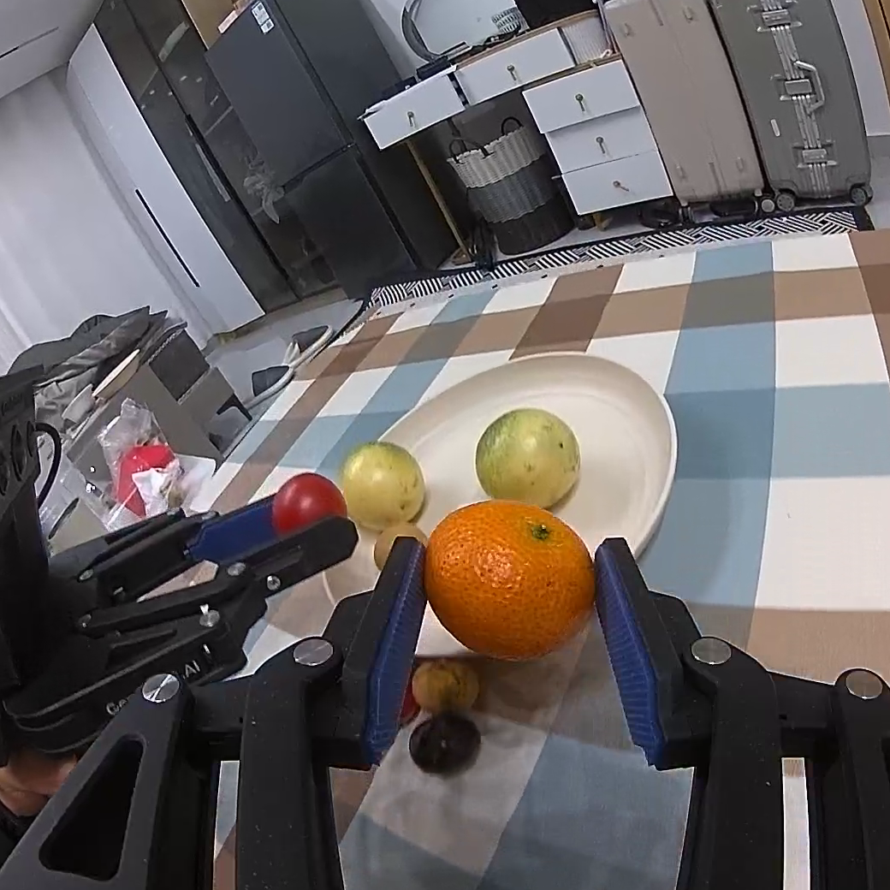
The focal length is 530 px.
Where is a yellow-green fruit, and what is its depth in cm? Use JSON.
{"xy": [529, 447], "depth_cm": 23.2}
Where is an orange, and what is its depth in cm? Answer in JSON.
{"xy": [510, 572], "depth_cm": 10.8}
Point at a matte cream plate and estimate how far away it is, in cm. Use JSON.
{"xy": [620, 421], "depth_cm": 27.8}
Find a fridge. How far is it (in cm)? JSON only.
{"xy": [301, 66], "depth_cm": 153.2}
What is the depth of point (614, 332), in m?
0.36
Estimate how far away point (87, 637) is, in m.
0.11
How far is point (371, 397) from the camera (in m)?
0.45
